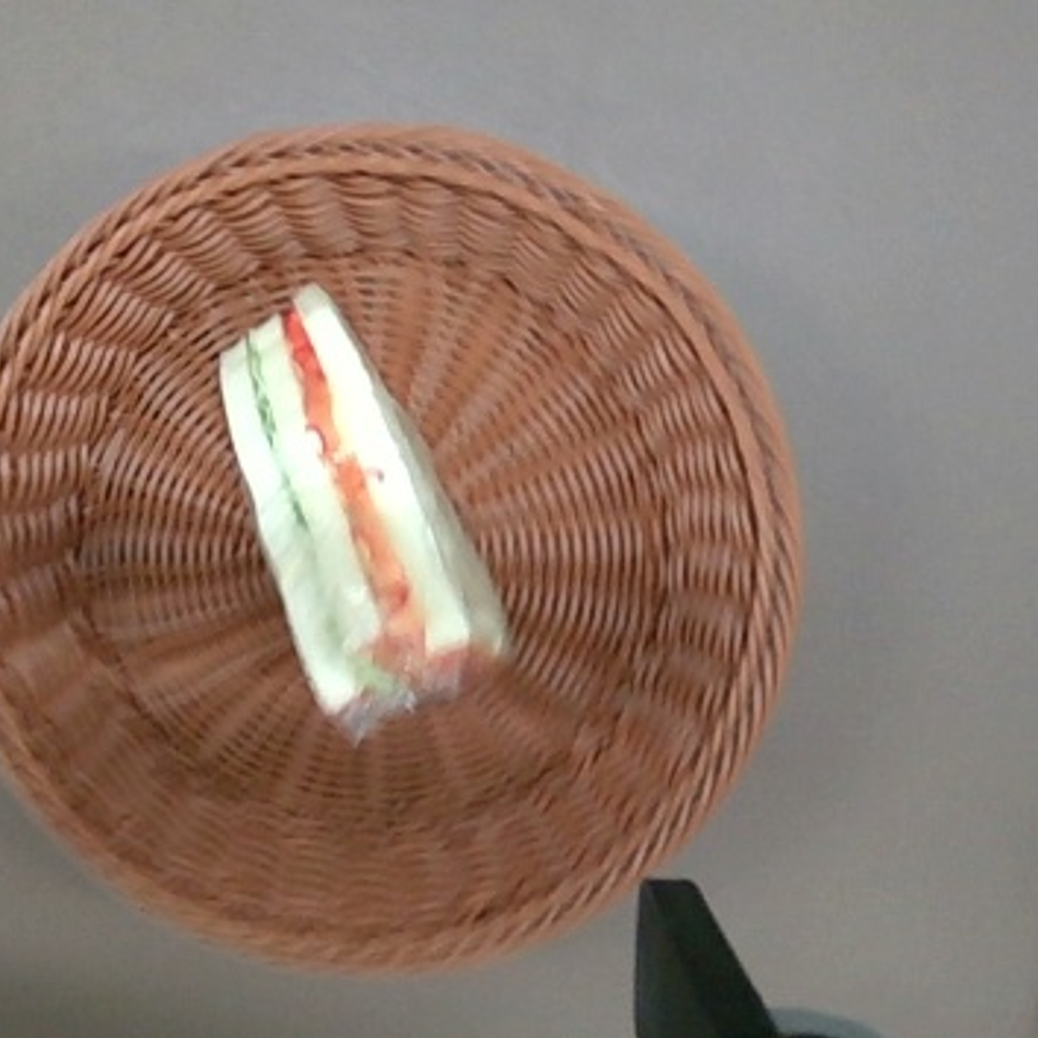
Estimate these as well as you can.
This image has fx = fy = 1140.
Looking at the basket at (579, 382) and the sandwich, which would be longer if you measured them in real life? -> The basket
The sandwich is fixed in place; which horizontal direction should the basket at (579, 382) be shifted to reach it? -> Left
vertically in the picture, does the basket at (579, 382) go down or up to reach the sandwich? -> Down
